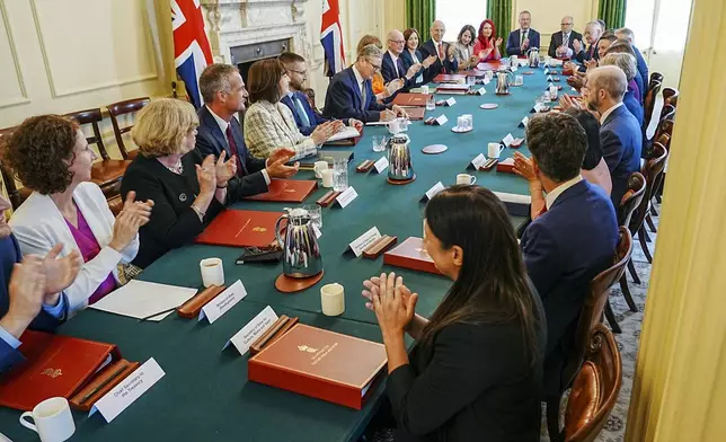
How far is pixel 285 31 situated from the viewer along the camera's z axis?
6.72 m

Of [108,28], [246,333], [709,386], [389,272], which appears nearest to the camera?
[709,386]

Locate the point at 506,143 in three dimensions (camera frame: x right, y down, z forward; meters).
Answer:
(0.85, -0.46, 3.29)

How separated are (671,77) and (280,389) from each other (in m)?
8.74

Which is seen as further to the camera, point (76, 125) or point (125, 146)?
point (125, 146)

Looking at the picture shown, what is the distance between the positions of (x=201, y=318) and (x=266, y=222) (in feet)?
2.32

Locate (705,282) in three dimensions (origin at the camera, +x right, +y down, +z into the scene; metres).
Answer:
(0.39, 0.07, 0.64)

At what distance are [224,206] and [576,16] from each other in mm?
7677

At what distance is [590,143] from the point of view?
2.31 m

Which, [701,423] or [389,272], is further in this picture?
[389,272]

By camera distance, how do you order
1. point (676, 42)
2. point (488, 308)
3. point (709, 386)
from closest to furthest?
point (709, 386), point (488, 308), point (676, 42)

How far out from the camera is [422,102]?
4.52m

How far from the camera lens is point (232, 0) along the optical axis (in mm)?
5543

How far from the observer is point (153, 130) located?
7.20 feet

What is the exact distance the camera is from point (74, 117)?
4.04 m

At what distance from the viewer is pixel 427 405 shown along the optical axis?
3.80 feet

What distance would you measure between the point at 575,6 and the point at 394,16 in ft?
9.39

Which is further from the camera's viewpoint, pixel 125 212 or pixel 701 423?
pixel 125 212

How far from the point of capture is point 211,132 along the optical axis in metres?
2.80

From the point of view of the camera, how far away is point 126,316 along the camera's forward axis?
1.62m

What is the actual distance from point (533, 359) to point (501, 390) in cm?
10

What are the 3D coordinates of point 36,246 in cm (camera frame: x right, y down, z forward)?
(-106, 8, 180)

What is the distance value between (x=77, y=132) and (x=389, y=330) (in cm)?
133
